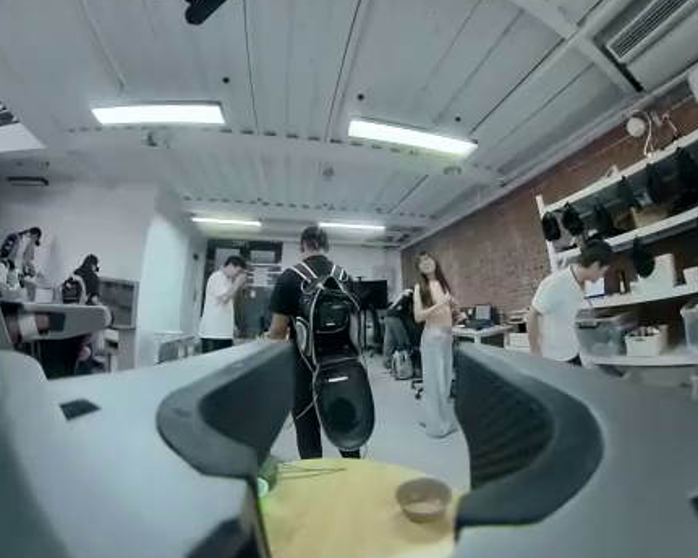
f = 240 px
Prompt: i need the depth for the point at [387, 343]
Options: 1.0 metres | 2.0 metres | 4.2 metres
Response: 4.2 metres

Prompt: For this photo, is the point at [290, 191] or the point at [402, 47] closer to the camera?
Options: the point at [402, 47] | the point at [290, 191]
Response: the point at [402, 47]

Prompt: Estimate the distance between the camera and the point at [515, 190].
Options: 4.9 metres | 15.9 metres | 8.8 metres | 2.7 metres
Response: 2.7 metres

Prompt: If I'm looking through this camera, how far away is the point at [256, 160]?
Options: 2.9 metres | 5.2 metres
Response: 2.9 metres

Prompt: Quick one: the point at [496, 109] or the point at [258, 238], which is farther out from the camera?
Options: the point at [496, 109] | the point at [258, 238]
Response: the point at [258, 238]

